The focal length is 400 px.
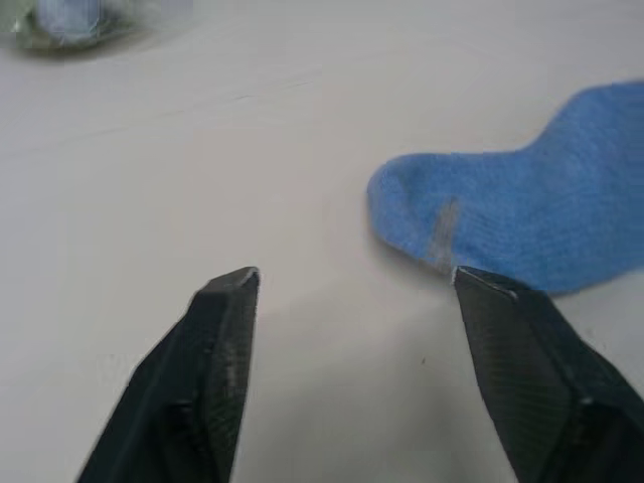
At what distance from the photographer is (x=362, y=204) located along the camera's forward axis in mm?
167

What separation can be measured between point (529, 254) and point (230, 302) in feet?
0.329

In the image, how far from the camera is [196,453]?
0.060m

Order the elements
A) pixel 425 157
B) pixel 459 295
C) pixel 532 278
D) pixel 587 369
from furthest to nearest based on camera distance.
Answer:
1. pixel 425 157
2. pixel 532 278
3. pixel 459 295
4. pixel 587 369

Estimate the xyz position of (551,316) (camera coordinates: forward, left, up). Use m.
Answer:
(0.067, -0.040, -0.013)

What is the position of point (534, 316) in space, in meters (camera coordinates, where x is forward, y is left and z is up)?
(0.067, -0.037, -0.013)

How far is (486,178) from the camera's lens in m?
0.157

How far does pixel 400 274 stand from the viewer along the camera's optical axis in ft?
0.472

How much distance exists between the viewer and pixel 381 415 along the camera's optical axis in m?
0.099

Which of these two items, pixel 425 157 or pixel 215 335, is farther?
pixel 425 157

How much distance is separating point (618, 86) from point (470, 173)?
0.219ft

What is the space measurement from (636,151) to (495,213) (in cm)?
6.3

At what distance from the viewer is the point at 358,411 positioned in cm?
10.0

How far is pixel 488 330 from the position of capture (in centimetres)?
8.1

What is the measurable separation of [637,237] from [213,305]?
146 millimetres

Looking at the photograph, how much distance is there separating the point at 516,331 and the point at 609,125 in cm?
12.6

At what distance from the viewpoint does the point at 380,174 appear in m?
0.158

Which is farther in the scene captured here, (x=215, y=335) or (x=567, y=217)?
(x=567, y=217)

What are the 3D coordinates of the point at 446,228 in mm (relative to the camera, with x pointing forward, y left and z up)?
(130, -42, 3)

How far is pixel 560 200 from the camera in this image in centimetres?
14.5

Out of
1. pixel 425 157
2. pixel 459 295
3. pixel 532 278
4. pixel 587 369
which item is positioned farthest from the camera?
pixel 425 157

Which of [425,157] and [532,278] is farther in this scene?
[425,157]

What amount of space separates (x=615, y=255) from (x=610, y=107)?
0.197ft
